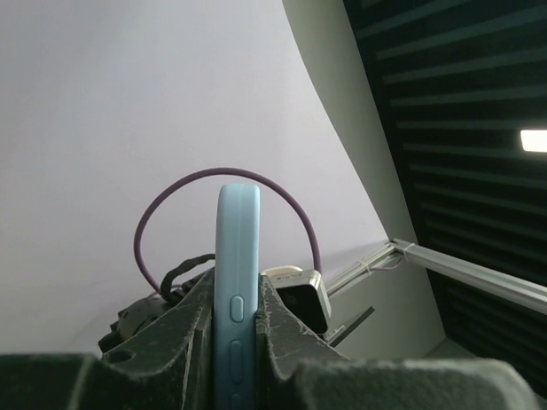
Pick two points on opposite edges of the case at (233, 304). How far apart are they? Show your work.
Actual size ≈ 1.2 cm
Edges: (213, 304), (257, 304)
Apparent size = 257 − 213 = 44 px
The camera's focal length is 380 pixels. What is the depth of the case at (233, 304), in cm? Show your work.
Depth = focal length × actual size ÷ apparent size = 380 × 1.2 ÷ 44 = 10.4 cm
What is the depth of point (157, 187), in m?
0.770
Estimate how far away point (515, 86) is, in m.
1.854
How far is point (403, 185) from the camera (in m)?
2.818
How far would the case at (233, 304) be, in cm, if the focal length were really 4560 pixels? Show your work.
Depth = focal length × actual size ÷ apparent size = 4560 × 1.2 ÷ 44 = 124.4 cm
